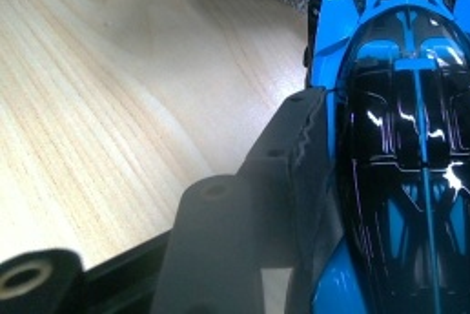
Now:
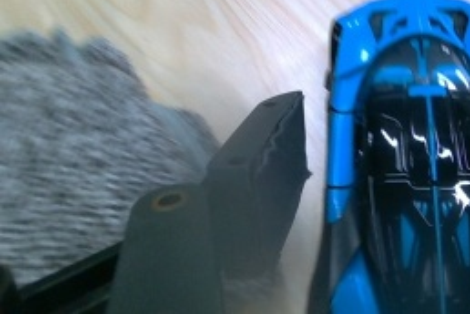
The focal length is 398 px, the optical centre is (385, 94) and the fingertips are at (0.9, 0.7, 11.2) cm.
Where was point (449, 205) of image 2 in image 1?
[441, 188]
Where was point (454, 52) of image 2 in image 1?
[443, 24]
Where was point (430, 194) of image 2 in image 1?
[421, 177]
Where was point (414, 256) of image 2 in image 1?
[404, 245]
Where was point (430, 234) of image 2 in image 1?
[421, 220]
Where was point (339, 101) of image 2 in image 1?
[319, 79]
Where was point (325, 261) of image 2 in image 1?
[307, 254]
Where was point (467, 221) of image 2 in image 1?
[461, 205]
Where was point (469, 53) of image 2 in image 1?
[459, 25]
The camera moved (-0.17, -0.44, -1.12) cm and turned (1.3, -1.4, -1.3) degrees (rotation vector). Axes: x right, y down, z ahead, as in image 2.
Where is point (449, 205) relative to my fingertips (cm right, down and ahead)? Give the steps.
Same point in image 1: (441, 188)
Lens distortion: small
Corrected for the turn = (441, 188) rotated by (-1.3, 1.4, 1.3) degrees = (449, 199)
Parallax in y = 199 - 205 = -6 px, too small to triangulate
Estimated depth ~ 10.4 cm
Right of the camera = (x - centre x) * depth / focal length = (449 - 385) * 10.4 / 398 = 1.7 cm
Down from the camera = (y - centre y) * depth / focal length = (205 - 94) * 10.4 / 398 = 2.9 cm
From the fingertips = (right, down, depth) - fingertips = (1.7, 2.9, 10.4) - (0.9, 0.7, 11.2) = (0.8, 2.2, -0.8) cm
Would closing now pinch that exact spot? no
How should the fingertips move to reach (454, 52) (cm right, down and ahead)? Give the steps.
Same point in image 1: (443, 24)
Lens distortion: small
Corrected for the turn = (443, 24) rotated by (-1.3, 1.4, 1.3) degrees = (454, 34)
Parallax in y = 34 - 52 = -18 px
Pixels from centre = 34 - 94 = -60 px
Depth = (focal length * move down - pixels from centre * move ahead) / parallax = (398 * (-0.44) - (-60) * (-1.12)) / (-18) = (-175.12 - 67.2) / (-18) = -242.32 / (-18) = 13.5 cm
Right of the camera = (x - centre x) * depth / focal length = (454 - 385) * 13.5 / 398 = 2.3 cm
Down from the camera = (y - centre y) * depth / focal length = (52 - 94) * 13.5 / 398 = -1.4 cm
From the fingertips = (right, down, depth) - fingertips = (2.3, -1.4, 13.5) - (0.9, 0.7, 11.2) = (1.4, -2.1, 2.3) cm
Would closing now pinch that exact spot? no
